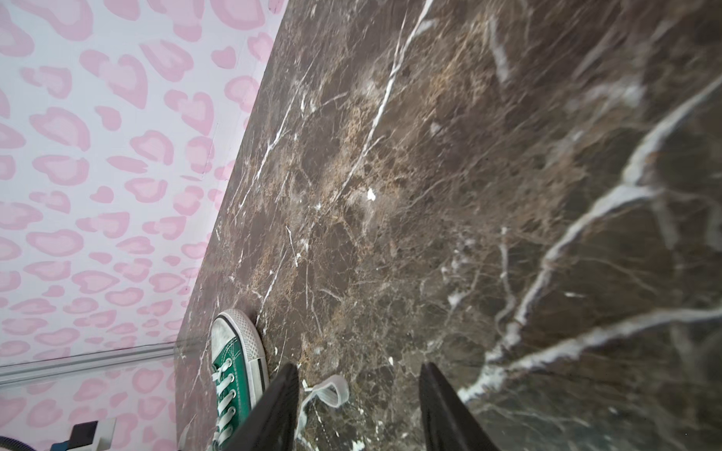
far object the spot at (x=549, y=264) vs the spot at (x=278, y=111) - the spot at (x=278, y=111)
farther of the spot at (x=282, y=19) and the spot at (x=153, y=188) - the spot at (x=153, y=188)
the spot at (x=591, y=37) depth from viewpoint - 4.8 inches
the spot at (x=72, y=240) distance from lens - 19.8 inches
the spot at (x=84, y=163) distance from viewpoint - 17.1 inches
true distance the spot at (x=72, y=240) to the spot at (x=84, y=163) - 6.9 inches
